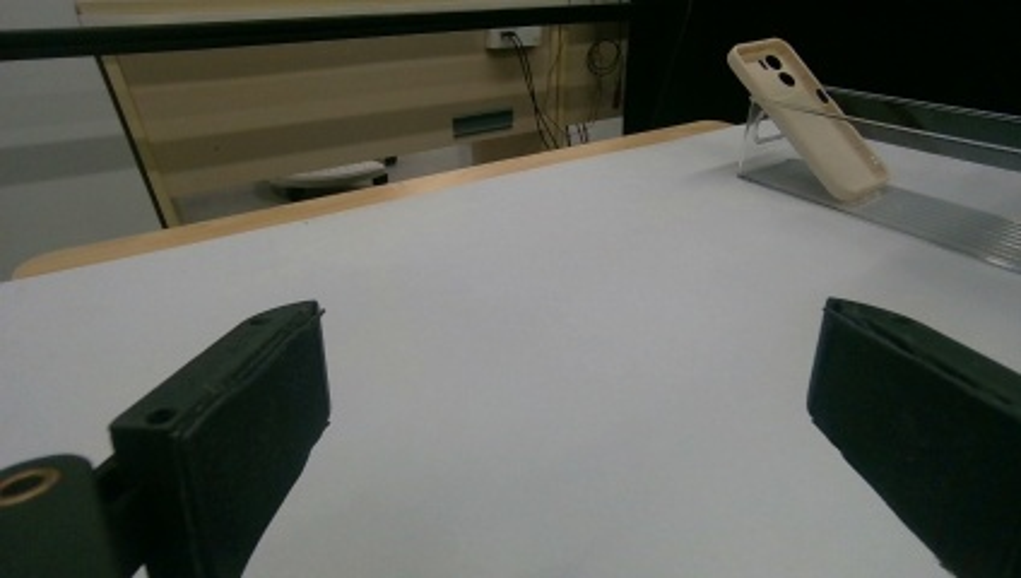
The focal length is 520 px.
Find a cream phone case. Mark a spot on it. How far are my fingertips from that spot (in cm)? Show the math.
Where the fingertips would meet: at (555, 323), depth ≈ 11.4 cm
Cream phone case: at (774, 75), depth ≈ 48.3 cm
Ahead = object depth - fingertip depth = 48.3 - 11.4 = 36.9 cm
Right of the fingertips ≈ 23.5 cm
Down from the fingertips ≈ -20.6 cm
Straight-line distance = √(ahead² + right² + down²) = √(36.9² + 23.5² + (-20.6)²) = 48.4 cm
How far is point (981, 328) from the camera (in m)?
0.28
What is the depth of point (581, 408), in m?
0.23
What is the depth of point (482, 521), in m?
0.19
